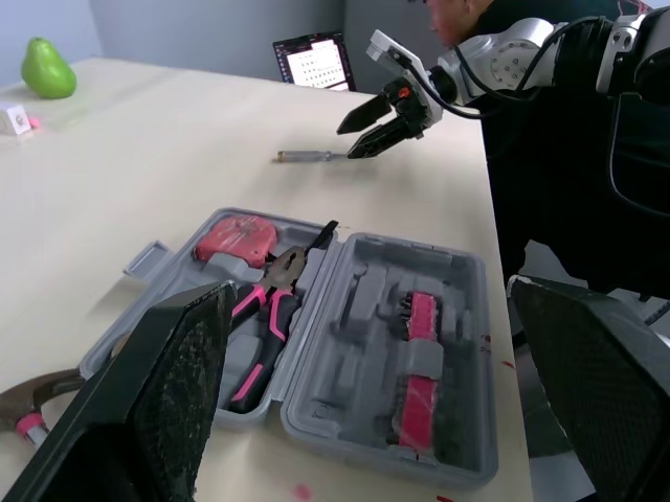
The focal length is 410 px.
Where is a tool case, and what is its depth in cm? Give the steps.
Location: (345, 363)
Endpoints: (238, 327), (491, 376)
Apparent size = √((491 − 238)² + (376 − 327)²) = 258 px
Real size ≈ 16.7 cm
Distance from the camera = focal length × real size / apparent size = 410 × 16.7 / 258 = 26.5 cm
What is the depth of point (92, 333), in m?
0.28
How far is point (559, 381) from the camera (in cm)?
8.1
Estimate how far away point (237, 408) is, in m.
0.23
